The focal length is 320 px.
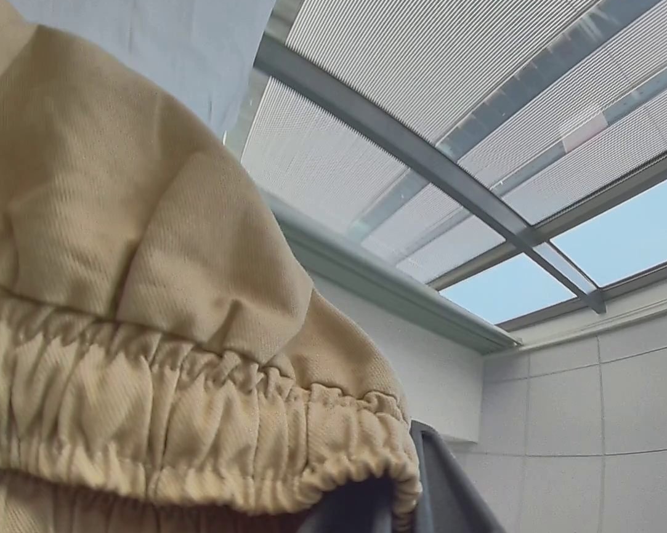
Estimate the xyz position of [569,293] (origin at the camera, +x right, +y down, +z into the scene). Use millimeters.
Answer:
(1726, 214, 1947)

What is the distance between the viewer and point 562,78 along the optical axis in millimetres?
895

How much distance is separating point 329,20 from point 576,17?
90.5cm

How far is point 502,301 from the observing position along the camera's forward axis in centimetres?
228.0

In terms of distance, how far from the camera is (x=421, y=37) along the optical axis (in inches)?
39.25

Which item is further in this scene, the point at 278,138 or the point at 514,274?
the point at 514,274

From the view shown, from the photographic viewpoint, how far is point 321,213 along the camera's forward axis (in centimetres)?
189.2

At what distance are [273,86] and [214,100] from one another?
1.127 feet

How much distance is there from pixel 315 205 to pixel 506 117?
3.685 feet

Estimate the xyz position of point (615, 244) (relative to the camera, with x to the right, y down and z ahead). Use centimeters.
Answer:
(169.9, -13.0, 147.2)

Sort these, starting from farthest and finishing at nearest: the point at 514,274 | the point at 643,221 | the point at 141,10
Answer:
the point at 514,274 > the point at 643,221 > the point at 141,10

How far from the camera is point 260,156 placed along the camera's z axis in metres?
1.64

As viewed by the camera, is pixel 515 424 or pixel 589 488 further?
pixel 515 424

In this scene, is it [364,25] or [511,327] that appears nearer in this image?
[364,25]

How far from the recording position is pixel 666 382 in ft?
3.88

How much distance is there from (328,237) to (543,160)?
1.23m

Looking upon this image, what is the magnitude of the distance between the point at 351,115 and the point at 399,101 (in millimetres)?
225

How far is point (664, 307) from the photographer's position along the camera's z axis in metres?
1.33

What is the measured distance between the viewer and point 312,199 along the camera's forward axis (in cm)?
181.1

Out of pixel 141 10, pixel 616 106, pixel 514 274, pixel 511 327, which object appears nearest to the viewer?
pixel 141 10

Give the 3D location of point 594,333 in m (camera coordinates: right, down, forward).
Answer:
(1.839, 0.504, 1.783)

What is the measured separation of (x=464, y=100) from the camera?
3.765ft

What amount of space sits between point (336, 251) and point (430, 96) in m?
1.06
